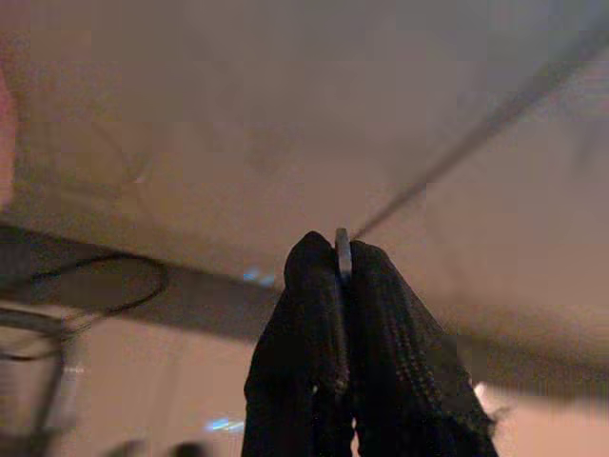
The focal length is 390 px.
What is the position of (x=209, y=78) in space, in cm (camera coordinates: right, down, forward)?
(-4.8, -7.8, 19.4)

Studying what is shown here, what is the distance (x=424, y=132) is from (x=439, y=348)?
0.561 feet

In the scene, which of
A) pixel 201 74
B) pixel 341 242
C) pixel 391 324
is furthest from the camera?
pixel 201 74

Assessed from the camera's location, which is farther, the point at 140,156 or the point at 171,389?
the point at 171,389

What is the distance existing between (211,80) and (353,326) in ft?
0.547

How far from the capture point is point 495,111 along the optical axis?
18.8 centimetres

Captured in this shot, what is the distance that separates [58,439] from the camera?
1.749 feet

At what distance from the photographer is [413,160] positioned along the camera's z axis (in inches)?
9.34

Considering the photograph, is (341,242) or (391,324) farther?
(341,242)

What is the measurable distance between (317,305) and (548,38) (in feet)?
0.494

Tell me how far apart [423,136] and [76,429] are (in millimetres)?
609

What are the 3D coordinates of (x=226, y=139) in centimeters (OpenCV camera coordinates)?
(-5.0, -5.9, 24.7)

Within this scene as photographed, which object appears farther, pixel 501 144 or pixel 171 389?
pixel 171 389

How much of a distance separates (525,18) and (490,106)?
0.049 m

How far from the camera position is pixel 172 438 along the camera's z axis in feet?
1.868

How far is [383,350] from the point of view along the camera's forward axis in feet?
0.204

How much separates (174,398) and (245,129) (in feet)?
1.649

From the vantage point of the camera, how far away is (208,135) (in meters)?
0.245

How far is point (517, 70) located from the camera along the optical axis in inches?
6.42

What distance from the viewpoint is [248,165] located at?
0.272 metres

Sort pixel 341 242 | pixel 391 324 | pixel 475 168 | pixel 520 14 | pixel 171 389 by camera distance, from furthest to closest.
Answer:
pixel 171 389
pixel 475 168
pixel 520 14
pixel 341 242
pixel 391 324

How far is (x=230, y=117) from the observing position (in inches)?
8.78

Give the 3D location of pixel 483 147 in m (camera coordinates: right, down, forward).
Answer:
(0.102, -0.048, 0.216)
